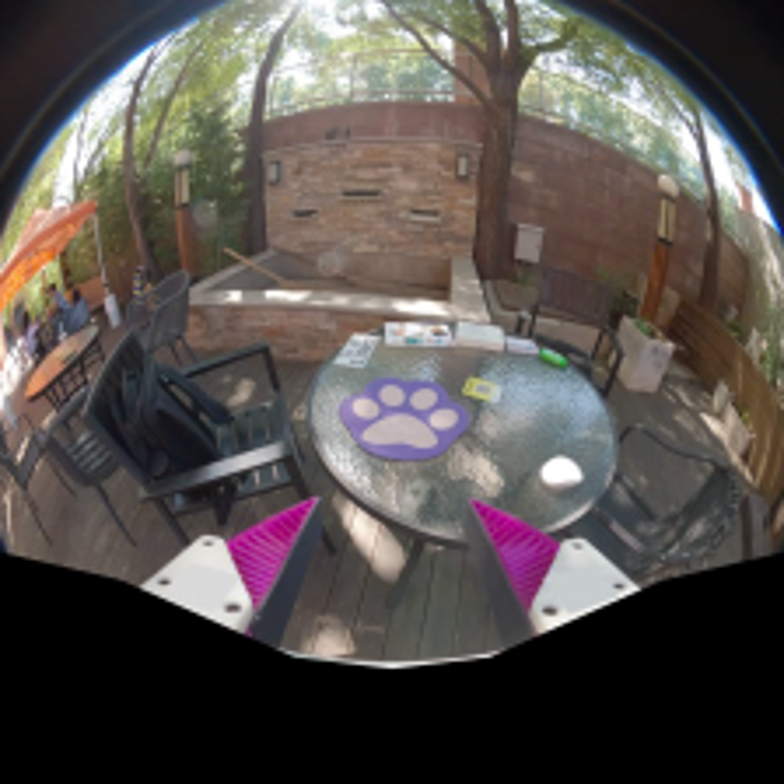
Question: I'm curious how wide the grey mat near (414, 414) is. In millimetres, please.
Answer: 262

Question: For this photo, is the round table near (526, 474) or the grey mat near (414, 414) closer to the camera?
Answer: round table

